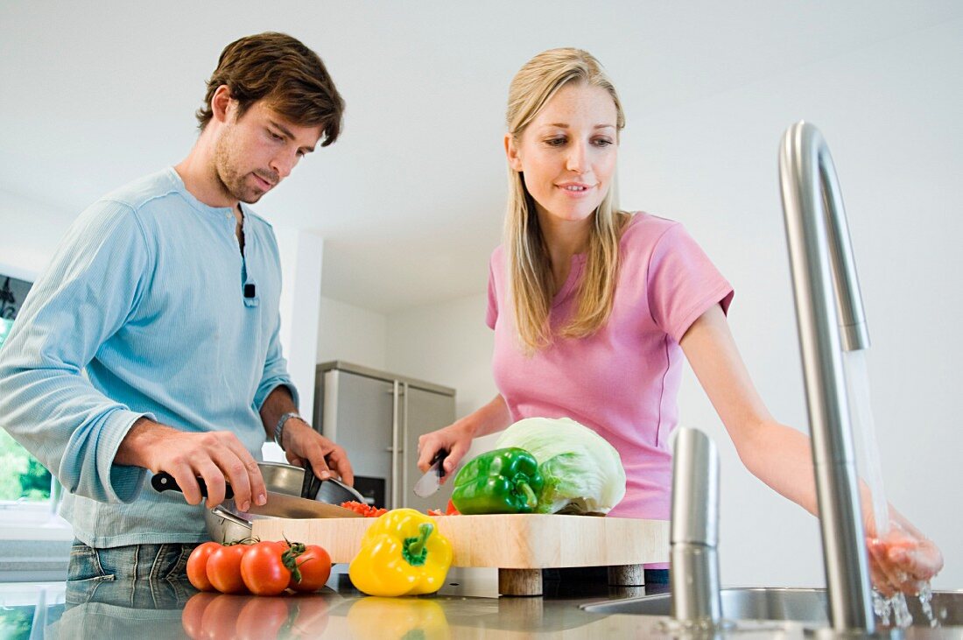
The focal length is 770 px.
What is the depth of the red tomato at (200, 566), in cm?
97.1
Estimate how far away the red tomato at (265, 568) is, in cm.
88.8
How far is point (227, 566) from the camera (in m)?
0.920
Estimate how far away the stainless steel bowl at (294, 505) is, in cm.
130.5
